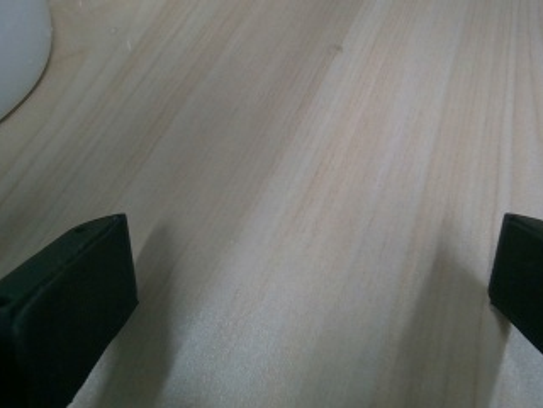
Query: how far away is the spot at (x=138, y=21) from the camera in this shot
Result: ~14.6 centimeters
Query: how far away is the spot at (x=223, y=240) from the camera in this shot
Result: ~10.5 centimeters
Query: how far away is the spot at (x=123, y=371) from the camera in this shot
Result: ~8.9 centimeters
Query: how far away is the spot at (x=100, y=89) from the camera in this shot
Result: ~13.0 centimeters
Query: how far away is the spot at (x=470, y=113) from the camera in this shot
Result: ~12.6 centimeters
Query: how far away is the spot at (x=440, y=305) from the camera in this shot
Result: ~9.6 centimeters
